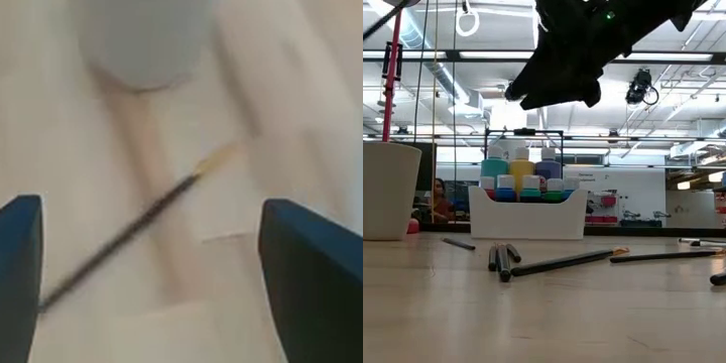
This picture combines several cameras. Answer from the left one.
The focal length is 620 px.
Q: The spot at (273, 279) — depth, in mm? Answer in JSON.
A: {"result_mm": 103}
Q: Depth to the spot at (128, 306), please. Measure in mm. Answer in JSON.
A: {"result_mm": 279}
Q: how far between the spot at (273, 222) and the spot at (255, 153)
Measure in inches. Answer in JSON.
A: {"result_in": 9}
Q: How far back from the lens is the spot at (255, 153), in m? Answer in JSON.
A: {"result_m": 0.33}
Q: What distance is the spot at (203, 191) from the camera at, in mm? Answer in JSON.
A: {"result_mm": 313}
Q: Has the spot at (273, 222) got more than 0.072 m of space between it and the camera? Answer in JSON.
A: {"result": true}
